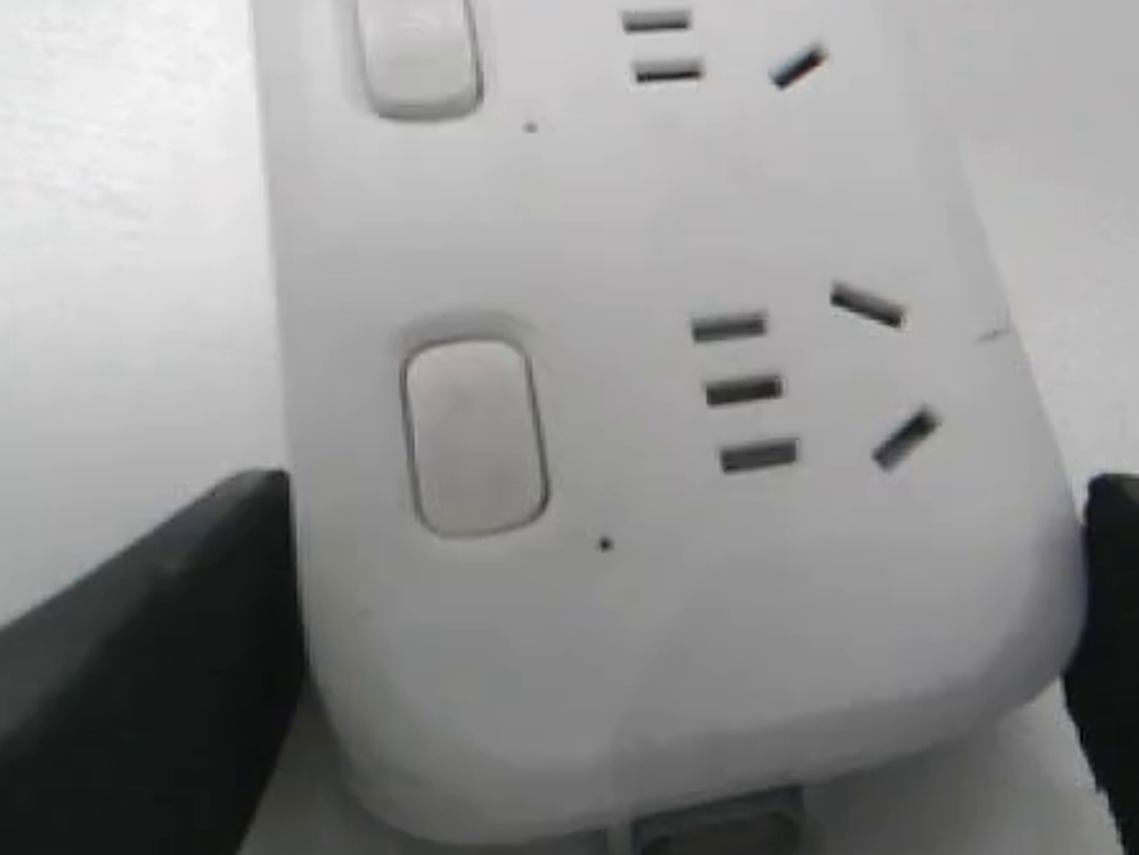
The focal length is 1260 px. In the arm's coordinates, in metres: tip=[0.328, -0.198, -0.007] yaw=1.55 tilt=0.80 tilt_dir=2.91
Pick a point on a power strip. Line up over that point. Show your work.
Power strip: at (664, 236)
Going straight down, the gripper lands at: (699, 616)
Offset right in the picture ≈ -0.007 m
Offset up in the picture ≈ 0.033 m
Picture right, in the arm's axes = (cos(yaw), sin(yaw)) = (cos(1.55), sin(1.55)) = (0.021, 1.000)
Picture up, in the arm's axes = (-sin(yaw), cos(yaw)) = (-1.000, 0.021)
Move = offset right × picture right + offset up × picture up = -0.007 × (0.021, 1.000) + 0.033 × (-1.000, 0.021) = (-0.033, -0.006) m
Target = tip + move = (0.328, -0.198) + (-0.033, -0.006) = (0.295, -0.204) m
Length of the move = √((-0.033)² + (-0.006)²) = 0.034 m
Lined up to begin with (within 0.02 m)? 0.034 ≥ 0.02, so no
